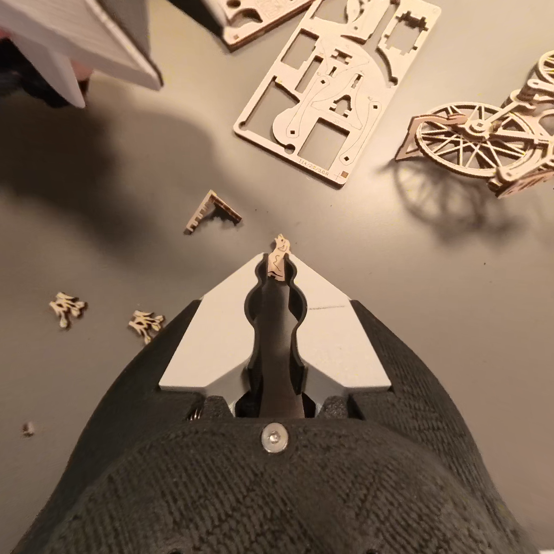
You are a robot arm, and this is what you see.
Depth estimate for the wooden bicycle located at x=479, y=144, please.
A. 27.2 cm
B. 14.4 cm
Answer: B.
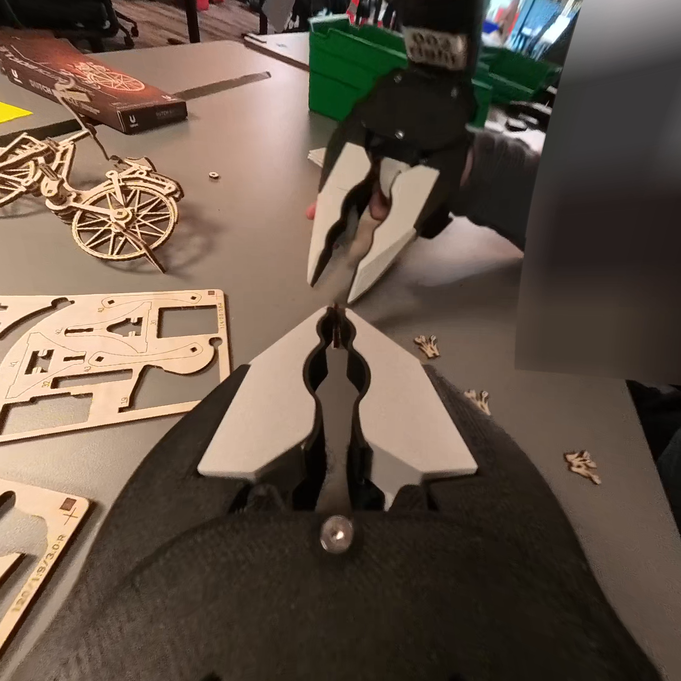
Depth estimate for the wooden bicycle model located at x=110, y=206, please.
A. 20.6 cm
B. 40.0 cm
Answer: A.
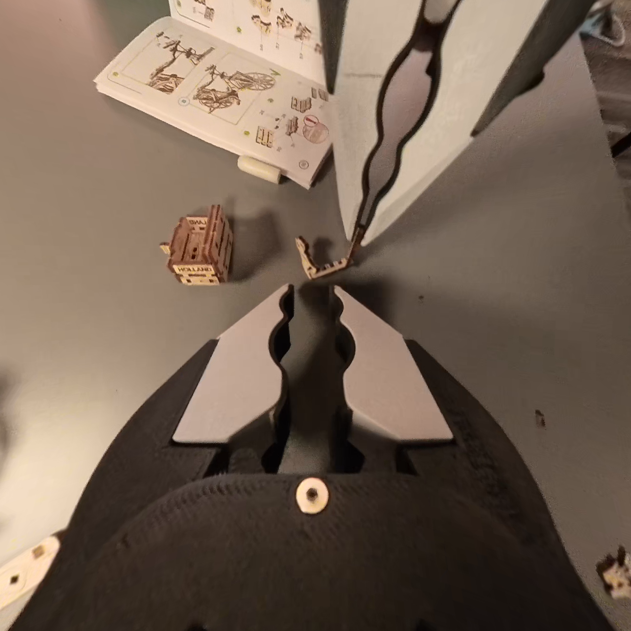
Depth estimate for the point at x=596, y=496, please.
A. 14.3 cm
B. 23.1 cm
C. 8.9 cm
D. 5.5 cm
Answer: A.
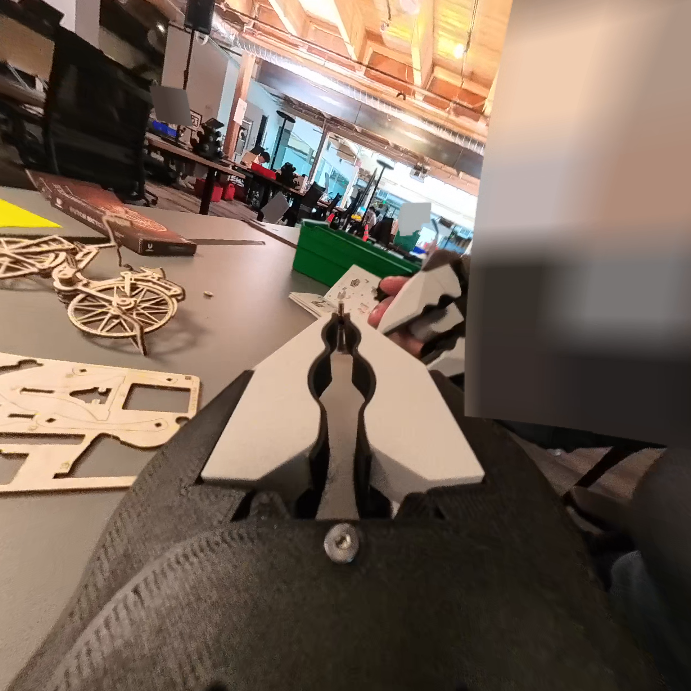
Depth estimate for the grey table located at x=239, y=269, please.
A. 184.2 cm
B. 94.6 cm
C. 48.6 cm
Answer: C.
